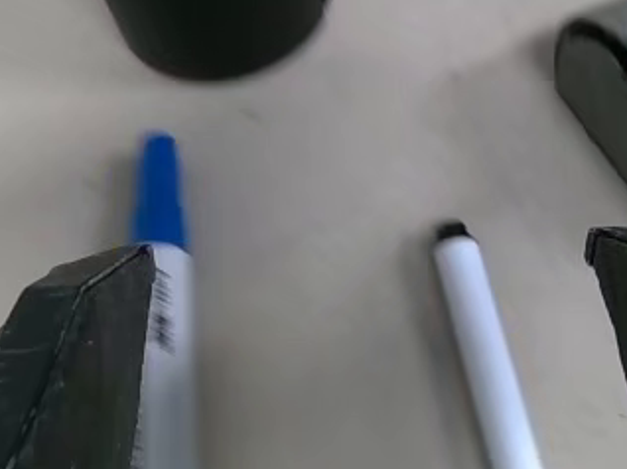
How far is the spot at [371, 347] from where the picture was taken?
Approx. 15.4cm.
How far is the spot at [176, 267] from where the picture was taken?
Approx. 15.4cm.
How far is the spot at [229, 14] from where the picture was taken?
Approx. 16.6cm.
